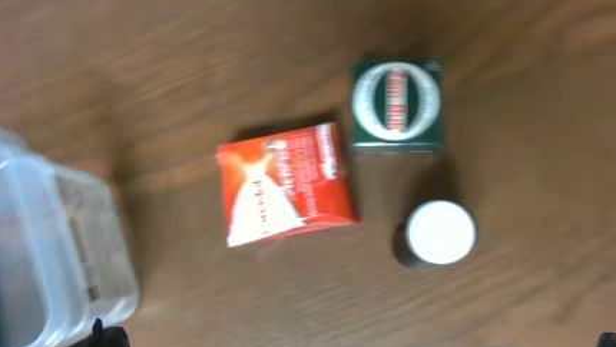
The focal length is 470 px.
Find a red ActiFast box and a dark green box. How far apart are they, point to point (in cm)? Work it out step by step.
Red ActiFast box: at (285, 184), depth ~ 31.4 cm
Dark green box: at (397, 103), depth ~ 31.7 cm
Gap in the image plane ~ 9.3 cm
Depth gap = 31.7 - 31.4 = 0.3 cm
Total distance = sqrt(gap in the image plane**2 + depth gap**2) = sqrt(9.3**2 + 0.3**2) = 9.3 cm
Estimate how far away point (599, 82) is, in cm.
33.1
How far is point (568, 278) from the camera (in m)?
0.317
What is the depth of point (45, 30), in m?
0.385
